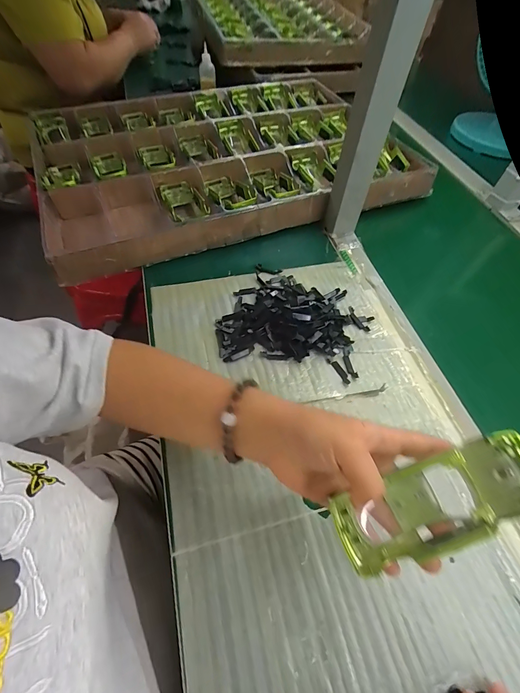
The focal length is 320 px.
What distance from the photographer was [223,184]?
56.2 cm

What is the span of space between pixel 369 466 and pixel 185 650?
0.203 metres

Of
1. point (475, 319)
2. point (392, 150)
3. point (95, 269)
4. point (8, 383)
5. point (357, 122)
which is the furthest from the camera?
point (475, 319)

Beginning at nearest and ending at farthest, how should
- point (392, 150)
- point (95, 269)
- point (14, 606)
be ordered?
1. point (14, 606)
2. point (95, 269)
3. point (392, 150)

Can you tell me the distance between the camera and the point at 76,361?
0.867 ft

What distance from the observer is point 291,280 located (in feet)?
1.509

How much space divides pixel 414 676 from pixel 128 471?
0.409 meters

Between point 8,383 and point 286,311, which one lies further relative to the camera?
point 286,311

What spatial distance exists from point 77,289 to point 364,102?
2.501 feet

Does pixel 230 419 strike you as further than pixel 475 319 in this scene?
No

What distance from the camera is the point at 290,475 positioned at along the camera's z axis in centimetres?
24.1

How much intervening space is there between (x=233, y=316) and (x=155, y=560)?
0.300 m

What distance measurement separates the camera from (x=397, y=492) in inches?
9.28

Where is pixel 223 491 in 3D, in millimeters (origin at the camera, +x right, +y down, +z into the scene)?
(-35, 139, 309)

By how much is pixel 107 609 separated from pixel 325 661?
17.0 cm

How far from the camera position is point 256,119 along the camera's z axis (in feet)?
2.114

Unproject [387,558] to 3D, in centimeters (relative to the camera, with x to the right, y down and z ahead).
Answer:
(8.5, 14.1, 21.4)

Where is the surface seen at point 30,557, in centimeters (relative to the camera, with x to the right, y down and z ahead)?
(-12.4, 11.4, 17.3)

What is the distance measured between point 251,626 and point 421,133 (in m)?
0.839

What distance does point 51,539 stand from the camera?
0.608 feet

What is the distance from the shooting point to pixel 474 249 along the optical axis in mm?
699

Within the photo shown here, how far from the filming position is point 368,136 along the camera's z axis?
40.7 cm
